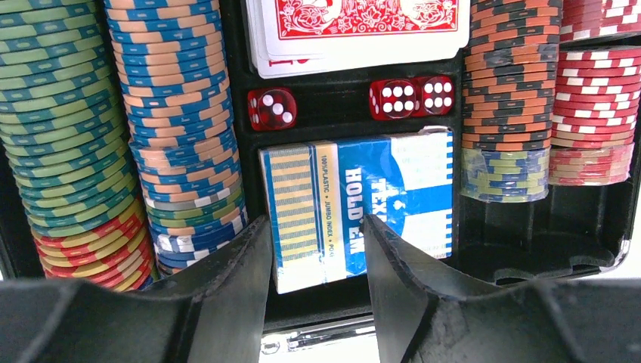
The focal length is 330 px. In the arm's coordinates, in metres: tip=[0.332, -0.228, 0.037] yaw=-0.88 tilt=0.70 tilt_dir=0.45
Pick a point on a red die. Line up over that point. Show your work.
Red die: pixel (270, 101)
Spot straight below the gripper: (318, 221)
Gap right in the image: about -0.020 m
Gap up in the image: about 0.053 m
Image right, in the arm's axes = (cos(yaw), sin(yaw)) = (cos(-0.88), sin(-0.88)) = (0.637, -0.771)
Image up, in the arm's axes = (-sin(yaw), cos(yaw)) = (0.771, 0.637)
Move = gap right * image right + gap up * image up = -0.020 * (0.637, -0.771) + 0.053 * (0.771, 0.637) = (0.028, 0.049) m
Target = tip + move = (0.332, -0.228) + (0.028, 0.049) = (0.360, -0.179) m
Length of the move = sqrt(0.028^2 + 0.049^2) = 0.056 m
Lined up already (within 0.02 m)? 0.056 >= 0.02, so no
